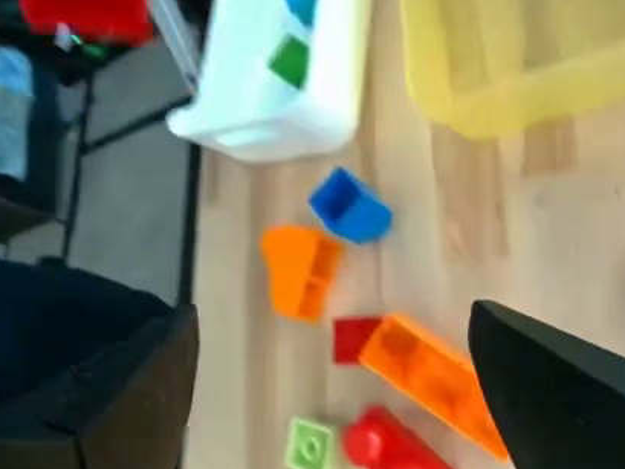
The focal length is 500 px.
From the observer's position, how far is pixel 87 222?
2.14m

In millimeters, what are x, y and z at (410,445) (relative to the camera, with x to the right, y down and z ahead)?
(57, 123, 289)

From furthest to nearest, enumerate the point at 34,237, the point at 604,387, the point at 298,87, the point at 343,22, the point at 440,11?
1. the point at 34,237
2. the point at 298,87
3. the point at 440,11
4. the point at 343,22
5. the point at 604,387

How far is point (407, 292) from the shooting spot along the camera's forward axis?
13.23 inches

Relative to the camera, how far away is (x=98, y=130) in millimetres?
2295

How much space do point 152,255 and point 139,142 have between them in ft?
1.76

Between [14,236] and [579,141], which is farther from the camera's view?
[14,236]

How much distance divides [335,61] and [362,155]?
78 mm

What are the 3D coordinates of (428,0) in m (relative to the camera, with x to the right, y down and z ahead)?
(0.081, -0.164, 0.355)

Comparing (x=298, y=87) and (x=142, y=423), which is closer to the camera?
(x=142, y=423)

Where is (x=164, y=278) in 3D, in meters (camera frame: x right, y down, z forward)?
(-0.526, 0.157, 1.752)

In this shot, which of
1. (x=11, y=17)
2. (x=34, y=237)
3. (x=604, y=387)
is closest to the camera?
(x=604, y=387)

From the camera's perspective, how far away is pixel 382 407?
323mm

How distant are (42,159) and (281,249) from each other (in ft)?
7.61

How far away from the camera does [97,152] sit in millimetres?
2255

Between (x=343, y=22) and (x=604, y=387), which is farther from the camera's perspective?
(x=343, y=22)

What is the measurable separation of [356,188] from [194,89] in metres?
0.28

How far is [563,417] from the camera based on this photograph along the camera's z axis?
0.249 feet

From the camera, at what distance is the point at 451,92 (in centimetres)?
35.4

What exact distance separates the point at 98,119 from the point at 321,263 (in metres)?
2.28

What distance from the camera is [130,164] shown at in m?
2.07

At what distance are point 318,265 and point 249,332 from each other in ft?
0.30

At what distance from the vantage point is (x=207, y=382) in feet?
1.35
